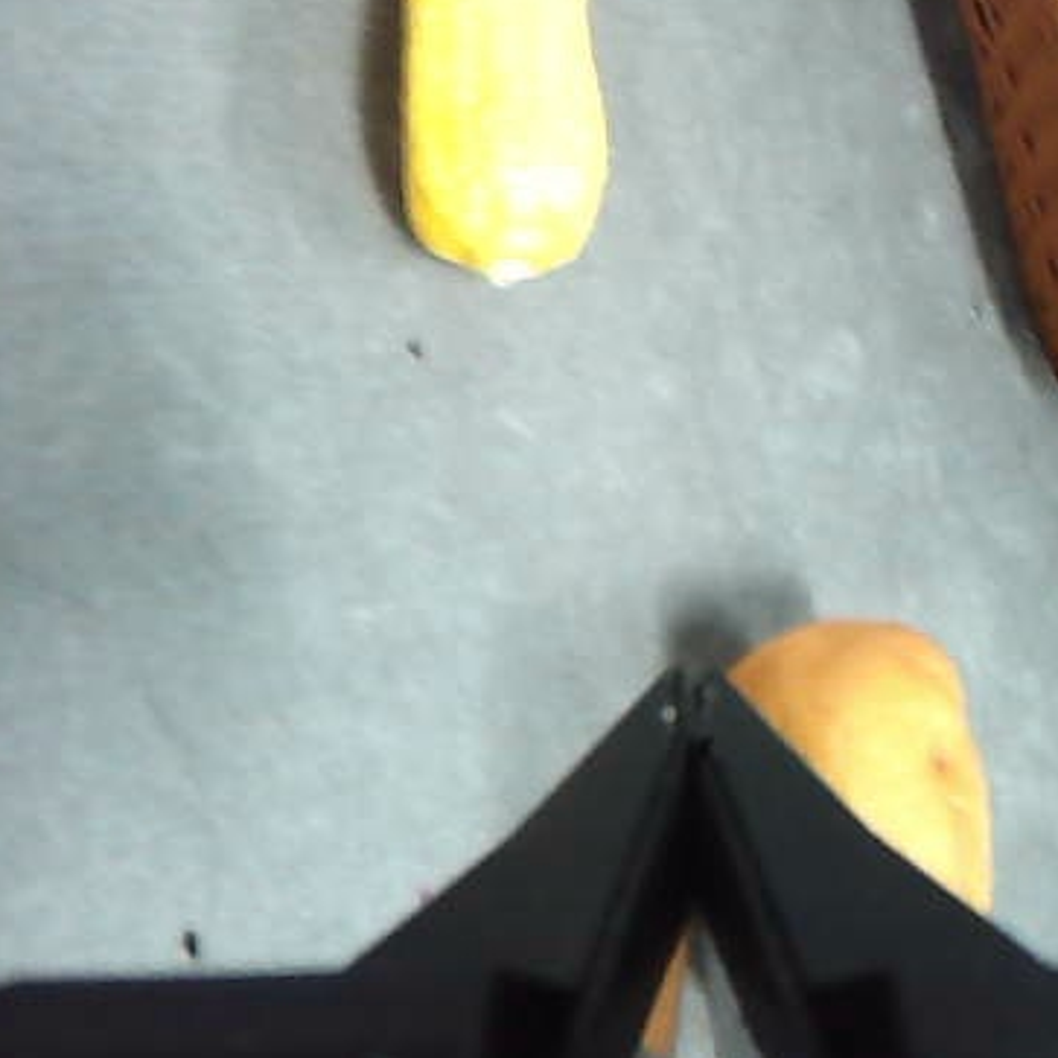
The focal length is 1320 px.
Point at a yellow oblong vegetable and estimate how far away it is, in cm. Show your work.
Pixel: (502, 97)
Endpoints: (405, 16), (586, 14)
Apparent size = sqrt((586 - 405)^2 + (16 - 14)^2) = 181 px
Physical size: about 3.9 cm
Distance from the camera = focal length * physical size / apparent size = 1320 * 3.9 / 181 = 28.4 cm
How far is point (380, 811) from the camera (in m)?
0.251
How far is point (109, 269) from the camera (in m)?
0.249
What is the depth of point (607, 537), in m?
0.299
